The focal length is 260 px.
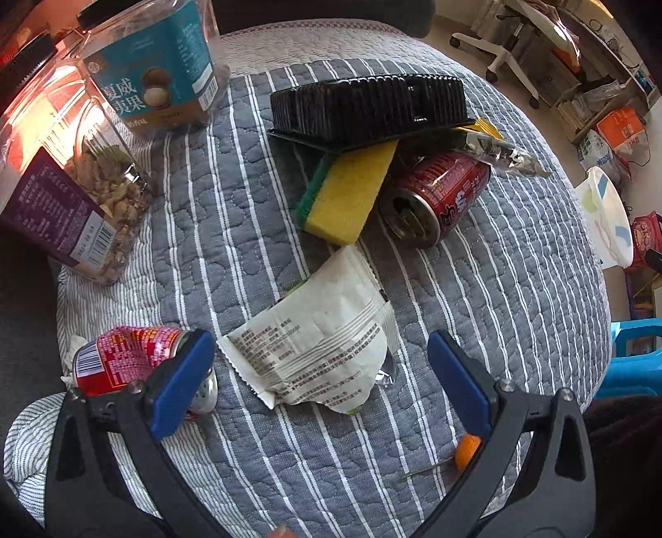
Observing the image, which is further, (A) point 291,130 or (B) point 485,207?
(B) point 485,207

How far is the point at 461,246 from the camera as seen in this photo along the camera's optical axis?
183mm

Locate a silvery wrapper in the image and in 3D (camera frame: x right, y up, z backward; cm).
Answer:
[505,155], at (13.0, 7.5, -13.4)

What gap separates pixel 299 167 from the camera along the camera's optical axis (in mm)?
185

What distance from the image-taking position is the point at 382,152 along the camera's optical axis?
119 mm

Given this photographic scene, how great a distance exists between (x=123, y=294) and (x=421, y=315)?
0.717 ft

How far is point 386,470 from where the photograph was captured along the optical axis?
0.430ft

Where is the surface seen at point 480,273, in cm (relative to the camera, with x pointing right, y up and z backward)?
(13.0, -0.9, -17.9)

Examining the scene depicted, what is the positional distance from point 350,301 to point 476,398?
0.08 meters

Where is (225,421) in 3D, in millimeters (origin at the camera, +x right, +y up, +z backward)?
(-61, -103, -133)

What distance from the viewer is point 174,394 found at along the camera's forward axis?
69mm

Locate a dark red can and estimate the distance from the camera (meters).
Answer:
[435, 199], 0.137 meters

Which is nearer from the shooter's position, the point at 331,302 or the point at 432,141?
the point at 331,302

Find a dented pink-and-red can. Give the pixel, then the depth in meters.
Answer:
(124, 360), 0.106 meters

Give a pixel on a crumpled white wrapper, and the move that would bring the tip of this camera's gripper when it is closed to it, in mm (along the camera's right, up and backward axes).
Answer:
[319,335], offset (0, -4, 0)

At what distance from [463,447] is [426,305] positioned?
4.50 inches

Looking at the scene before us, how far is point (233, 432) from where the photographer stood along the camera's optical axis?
13.2cm

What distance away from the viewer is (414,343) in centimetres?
16.0

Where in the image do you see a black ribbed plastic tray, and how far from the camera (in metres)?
[368, 104], 0.104 metres

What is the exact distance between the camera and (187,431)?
0.13m

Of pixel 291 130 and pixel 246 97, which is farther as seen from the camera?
pixel 246 97

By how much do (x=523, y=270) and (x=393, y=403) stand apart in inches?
6.70

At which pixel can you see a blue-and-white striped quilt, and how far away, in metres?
[476, 298], 0.172 metres
